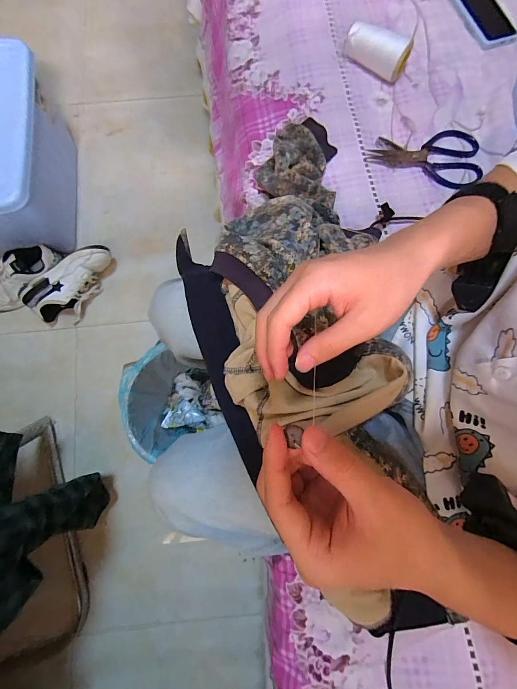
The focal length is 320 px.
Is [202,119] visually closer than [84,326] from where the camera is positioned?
No

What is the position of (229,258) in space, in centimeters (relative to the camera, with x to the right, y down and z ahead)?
(-3.4, -10.1, 37.8)

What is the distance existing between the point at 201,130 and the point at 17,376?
95.5 cm

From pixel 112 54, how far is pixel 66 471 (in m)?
1.370

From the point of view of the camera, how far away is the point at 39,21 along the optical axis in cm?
111.5

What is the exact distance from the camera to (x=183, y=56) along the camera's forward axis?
1110 mm

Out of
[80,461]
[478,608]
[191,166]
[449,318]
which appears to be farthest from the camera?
[191,166]

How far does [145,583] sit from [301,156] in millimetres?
1003

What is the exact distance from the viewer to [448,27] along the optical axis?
24.48 inches

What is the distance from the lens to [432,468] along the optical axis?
1.115 ft

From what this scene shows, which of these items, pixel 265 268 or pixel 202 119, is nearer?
pixel 265 268

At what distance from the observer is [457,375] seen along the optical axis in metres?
0.312

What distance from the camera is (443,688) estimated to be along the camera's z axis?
1.280 feet

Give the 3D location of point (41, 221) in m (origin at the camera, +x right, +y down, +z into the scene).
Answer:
(-0.553, -0.313, 0.821)

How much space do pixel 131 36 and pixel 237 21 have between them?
2.537 ft

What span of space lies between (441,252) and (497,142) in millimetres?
503

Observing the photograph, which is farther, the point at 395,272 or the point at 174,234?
the point at 174,234

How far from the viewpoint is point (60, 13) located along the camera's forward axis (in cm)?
114.4

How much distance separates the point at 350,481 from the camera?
179 millimetres

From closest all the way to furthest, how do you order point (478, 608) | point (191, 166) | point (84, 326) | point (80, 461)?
1. point (478, 608)
2. point (80, 461)
3. point (84, 326)
4. point (191, 166)

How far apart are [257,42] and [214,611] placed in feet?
4.135

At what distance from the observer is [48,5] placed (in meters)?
1.134

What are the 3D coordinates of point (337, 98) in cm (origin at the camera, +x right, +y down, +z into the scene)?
(14.1, -43.9, 57.7)
